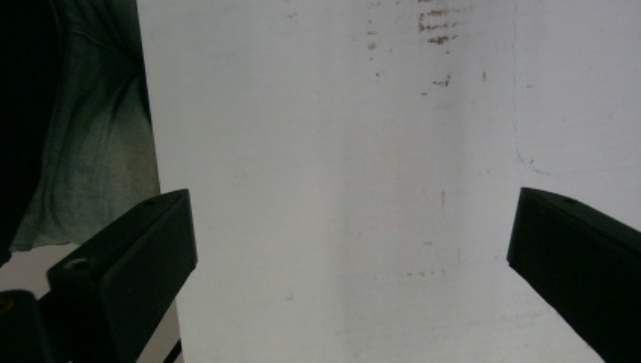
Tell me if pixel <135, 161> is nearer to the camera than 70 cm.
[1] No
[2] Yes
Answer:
[2] Yes
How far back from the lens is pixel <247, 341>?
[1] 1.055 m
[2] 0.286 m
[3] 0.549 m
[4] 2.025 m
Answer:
[2] 0.286 m
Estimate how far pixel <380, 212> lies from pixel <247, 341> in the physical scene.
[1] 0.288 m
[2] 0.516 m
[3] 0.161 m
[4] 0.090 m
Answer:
[3] 0.161 m
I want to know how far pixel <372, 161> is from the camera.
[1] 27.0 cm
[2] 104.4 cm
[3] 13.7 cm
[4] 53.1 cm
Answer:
[1] 27.0 cm
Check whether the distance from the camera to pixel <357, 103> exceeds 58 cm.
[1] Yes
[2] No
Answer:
[2] No
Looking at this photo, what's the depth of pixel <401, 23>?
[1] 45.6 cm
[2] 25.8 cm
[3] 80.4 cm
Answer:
[2] 25.8 cm
